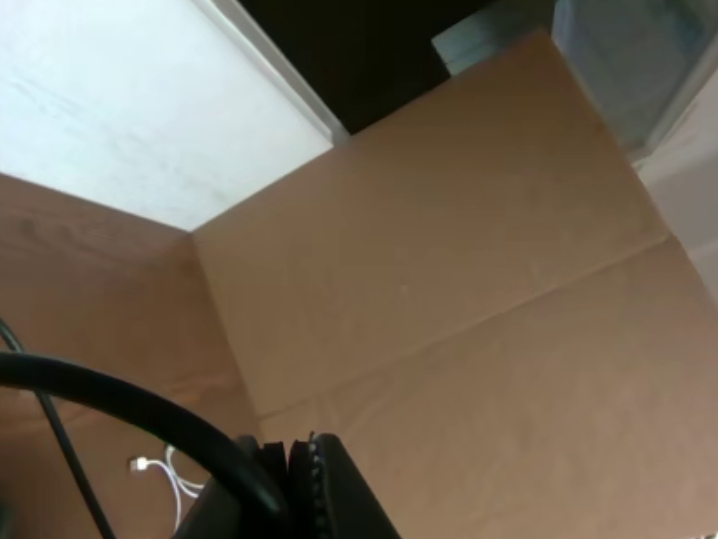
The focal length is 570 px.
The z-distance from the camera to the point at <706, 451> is 899 millimetres.
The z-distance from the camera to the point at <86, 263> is 788 millimetres.
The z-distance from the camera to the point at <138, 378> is 788 millimetres.
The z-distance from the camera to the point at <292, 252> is 1094 millimetres.
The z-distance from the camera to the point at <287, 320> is 1083 millimetres.
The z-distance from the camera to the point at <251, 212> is 1123 millimetres.
